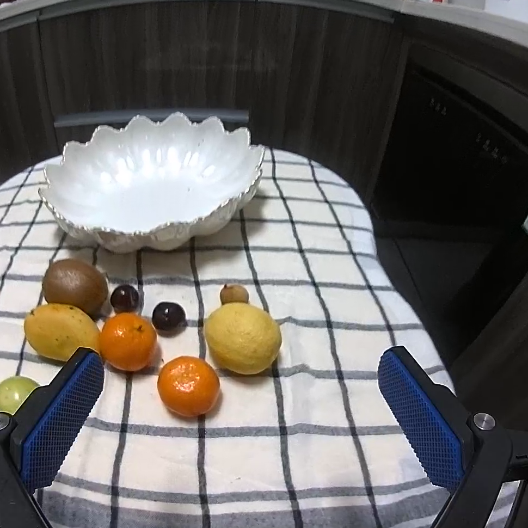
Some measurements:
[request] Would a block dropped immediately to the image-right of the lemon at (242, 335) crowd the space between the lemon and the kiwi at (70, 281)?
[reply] no
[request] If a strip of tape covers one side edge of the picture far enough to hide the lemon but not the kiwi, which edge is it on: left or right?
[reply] right
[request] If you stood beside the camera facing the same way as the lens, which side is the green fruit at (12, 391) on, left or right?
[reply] left
